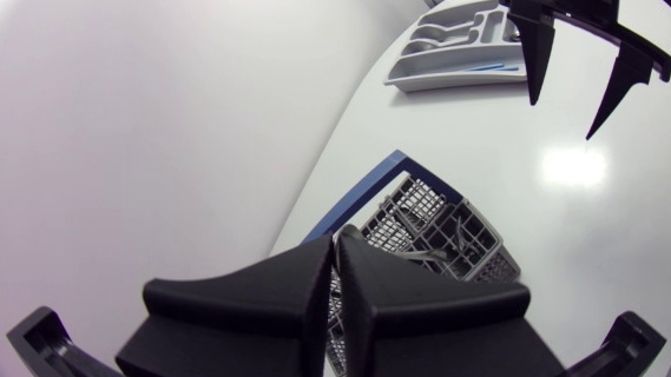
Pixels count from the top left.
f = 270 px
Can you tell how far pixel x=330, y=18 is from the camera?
roughly 77.8 cm

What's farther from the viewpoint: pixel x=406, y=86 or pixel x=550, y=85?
pixel x=406, y=86

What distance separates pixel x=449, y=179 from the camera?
roughly 40.2 cm

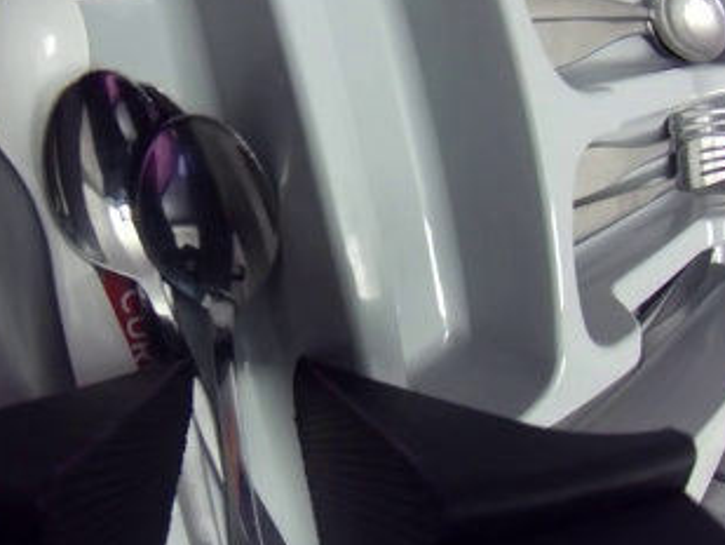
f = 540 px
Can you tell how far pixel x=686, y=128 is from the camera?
roughly 22.6 cm

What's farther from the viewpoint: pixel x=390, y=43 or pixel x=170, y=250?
pixel x=390, y=43

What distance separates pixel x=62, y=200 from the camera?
roughly 8.5 cm

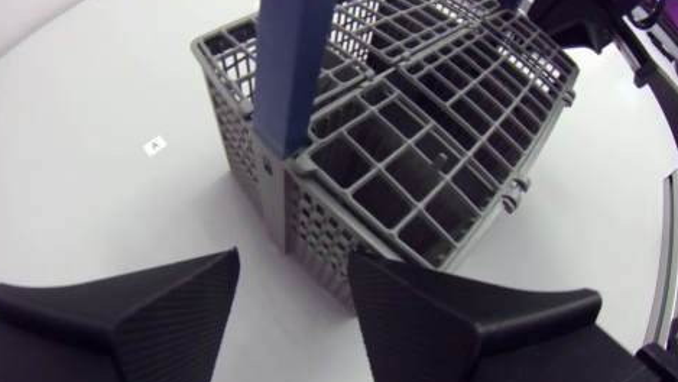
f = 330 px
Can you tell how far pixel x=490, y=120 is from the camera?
roughly 13.3 cm

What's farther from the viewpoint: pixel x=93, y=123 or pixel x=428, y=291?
pixel x=93, y=123

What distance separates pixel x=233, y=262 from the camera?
roughly 10.4 cm

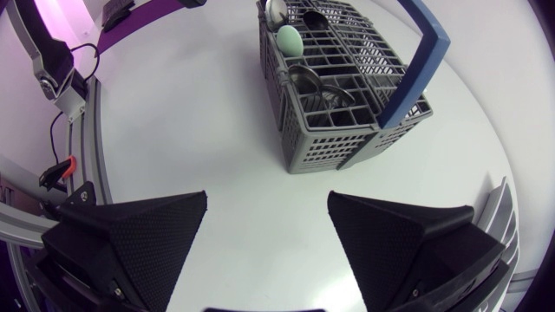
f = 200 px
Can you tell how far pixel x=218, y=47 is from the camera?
roughly 34.7 cm

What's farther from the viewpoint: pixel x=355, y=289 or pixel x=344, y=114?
pixel x=355, y=289

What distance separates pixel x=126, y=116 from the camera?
roughly 28.1 cm

